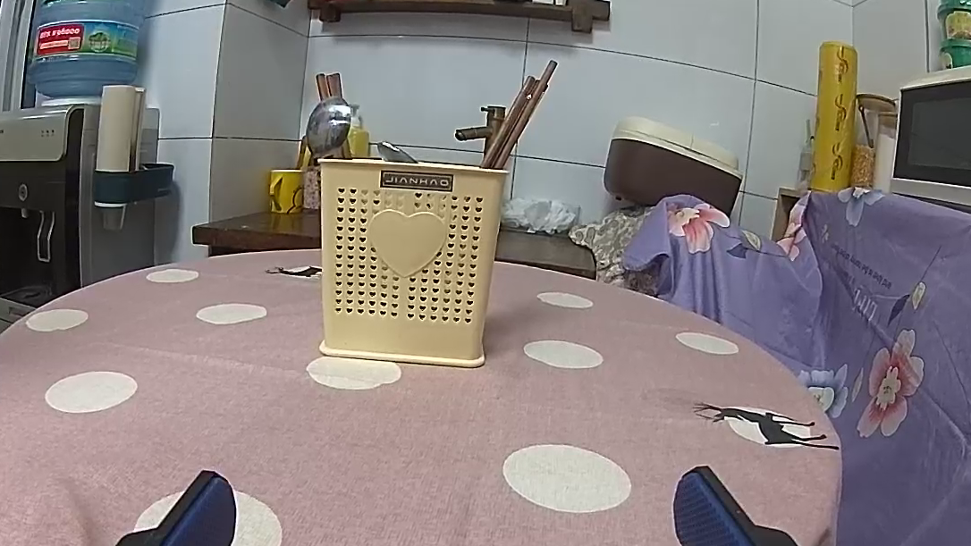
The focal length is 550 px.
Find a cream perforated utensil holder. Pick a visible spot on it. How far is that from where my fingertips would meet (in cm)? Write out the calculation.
Where the fingertips would meet: at (458, 468), depth ~ 12.9 cm
Cream perforated utensil holder: at (409, 233), depth ~ 40.5 cm
Forward = object depth - fingertip depth = 40.5 - 12.9 = 27.6 cm
Right of the fingertips ~ -3.4 cm
Down from the fingertips ~ -9.8 cm
Distance = sqrt(forward**2 + right**2 + down**2) = sqrt(27.6**2 + (-3.4)**2 + (-9.8)**2) = 29.5 cm
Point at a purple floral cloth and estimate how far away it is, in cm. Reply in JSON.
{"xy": [922, 290], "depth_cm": 56.4}
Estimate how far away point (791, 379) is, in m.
0.452
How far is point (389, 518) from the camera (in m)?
0.245
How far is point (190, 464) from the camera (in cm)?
26.5
